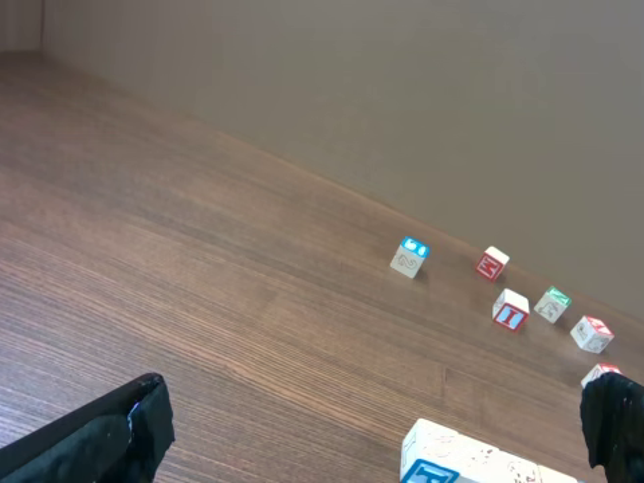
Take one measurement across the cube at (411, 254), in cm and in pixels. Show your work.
True size ≈ 3.9 cm
Edge pixels: (400, 271), (419, 242)
Size in the image = √((419 − 400)² + (271 − 242)²) = 35 px
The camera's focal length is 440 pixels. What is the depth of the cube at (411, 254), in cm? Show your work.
Depth = focal length × true size ÷ size in the image = 440 × 3.9 ÷ 35 = 49.0 cm
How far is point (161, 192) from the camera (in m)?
0.436
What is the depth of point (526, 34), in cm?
50.8
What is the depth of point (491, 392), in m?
0.387
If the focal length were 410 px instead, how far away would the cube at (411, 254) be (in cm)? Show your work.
Depth = focal length × true size ÷ size in the image = 410 × 3.9 ÷ 35 = 45.7 cm
